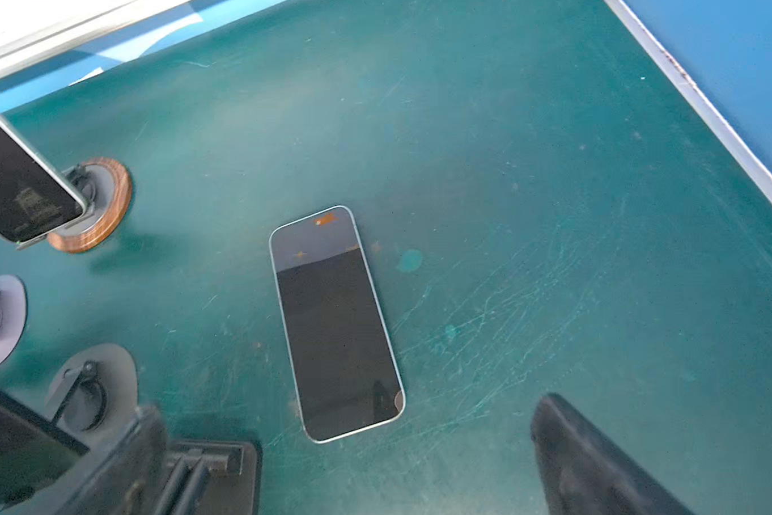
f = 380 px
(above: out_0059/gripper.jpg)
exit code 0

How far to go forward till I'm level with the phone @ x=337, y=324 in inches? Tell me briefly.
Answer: 5.8 inches ahead.
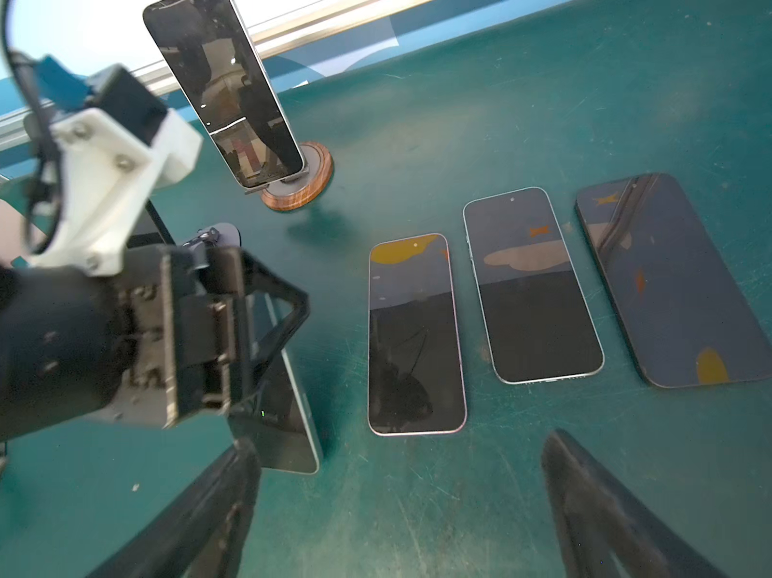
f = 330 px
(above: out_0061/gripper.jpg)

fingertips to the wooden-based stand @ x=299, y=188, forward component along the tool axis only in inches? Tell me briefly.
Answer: Looks like 11.5 inches.
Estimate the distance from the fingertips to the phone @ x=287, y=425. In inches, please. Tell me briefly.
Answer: 5.8 inches, roughly.
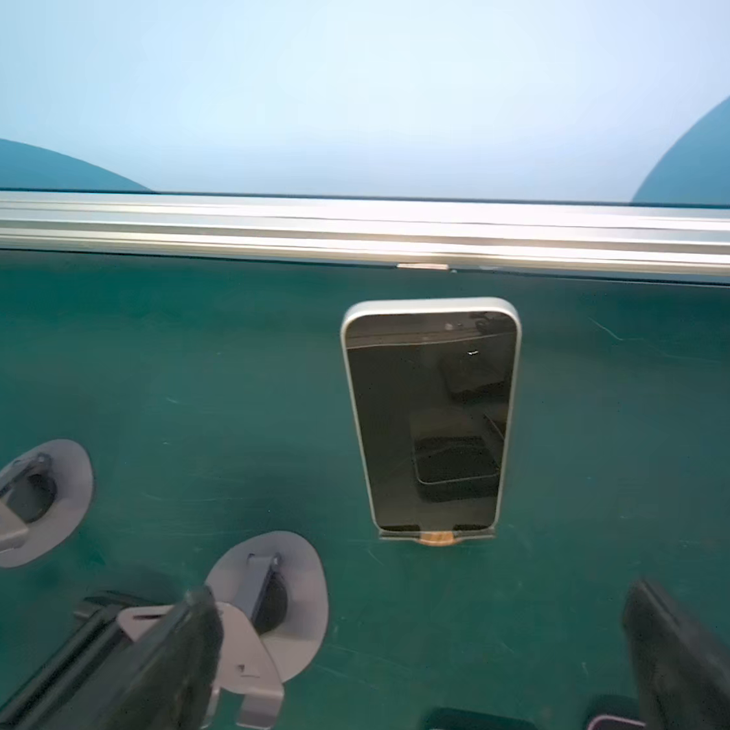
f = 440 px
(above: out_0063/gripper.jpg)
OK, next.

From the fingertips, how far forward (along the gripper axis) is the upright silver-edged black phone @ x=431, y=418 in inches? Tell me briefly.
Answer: Around 4.1 inches to go.
